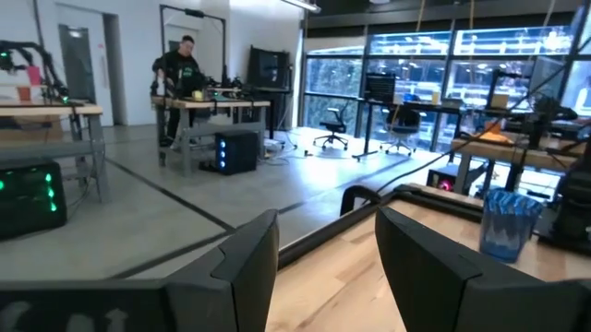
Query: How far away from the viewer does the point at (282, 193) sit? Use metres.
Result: 3.04
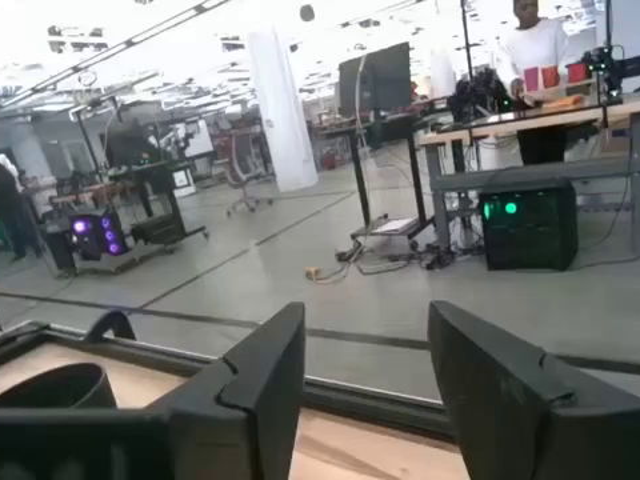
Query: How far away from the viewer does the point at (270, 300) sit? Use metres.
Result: 2.97
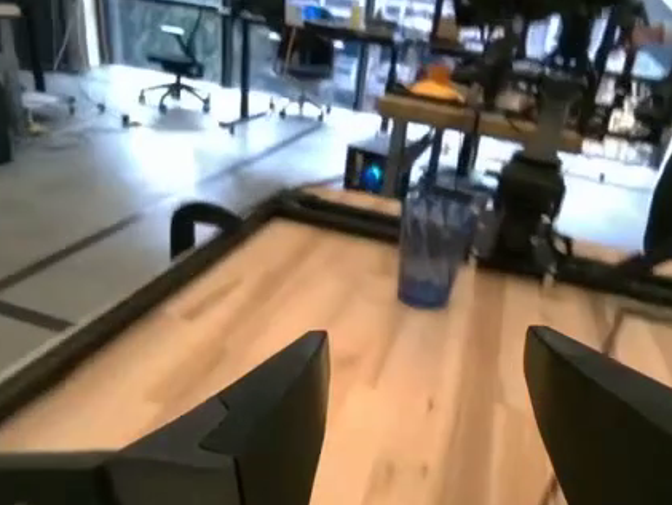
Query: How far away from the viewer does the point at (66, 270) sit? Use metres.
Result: 2.16
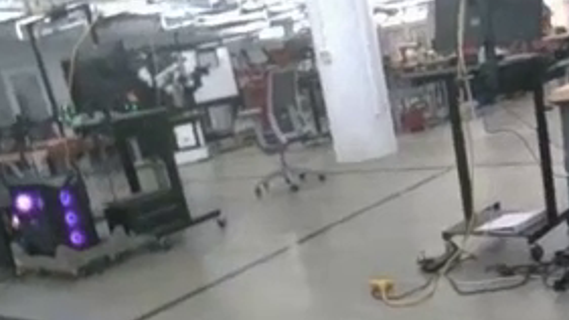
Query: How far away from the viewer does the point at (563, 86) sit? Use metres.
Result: 2.74
